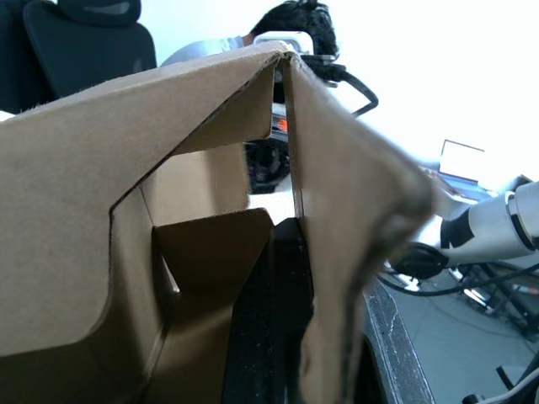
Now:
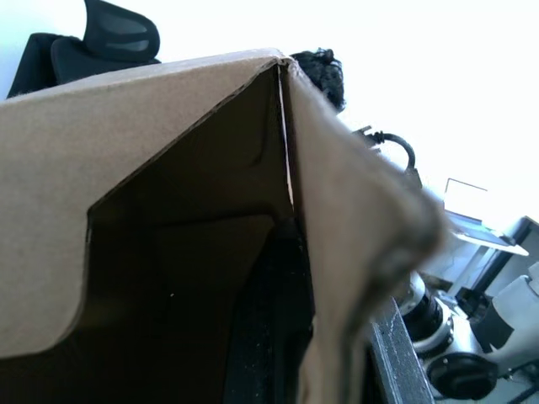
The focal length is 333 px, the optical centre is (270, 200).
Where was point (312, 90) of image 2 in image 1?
moved
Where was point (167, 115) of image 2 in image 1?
moved
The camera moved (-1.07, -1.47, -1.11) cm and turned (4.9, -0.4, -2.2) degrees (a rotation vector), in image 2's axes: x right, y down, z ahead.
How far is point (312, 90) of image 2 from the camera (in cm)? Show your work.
Match in image 1: it moved, so can't triangulate
Depth by eye ≈ 6.5 cm
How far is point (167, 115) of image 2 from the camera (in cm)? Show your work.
Match in image 1: it moved, so can't triangulate
Depth by eye ≈ 5.3 cm
